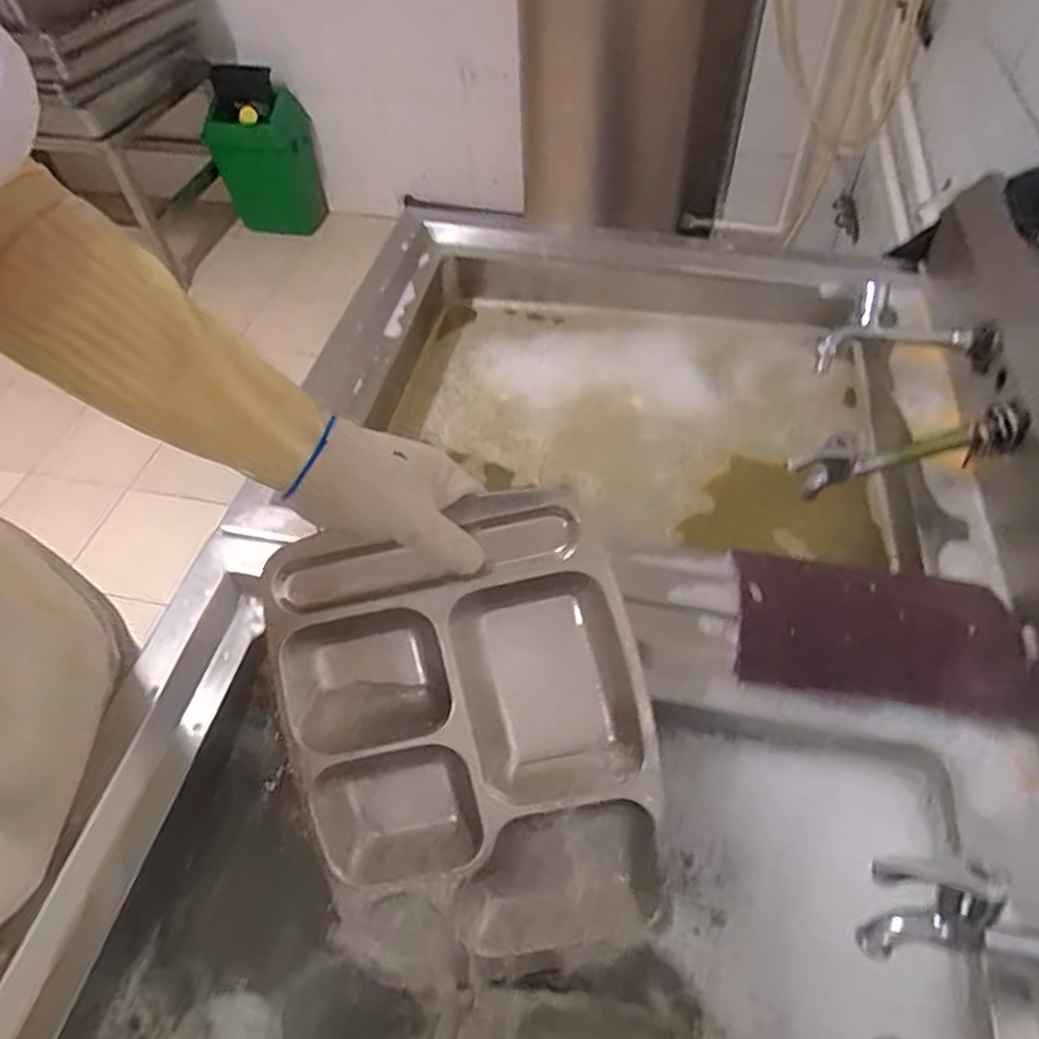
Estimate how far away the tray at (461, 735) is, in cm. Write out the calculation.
Endpoints: (457, 502), (572, 965)
Real size ≈ 36.0 cm
Apparent size = √((572 − 457)² + (965 − 502)²) = 477 px
Focal length ≈ 680 px
Depth = focal length × real size / apparent size = 680 × 36.0 / 477 = 51.3 cm
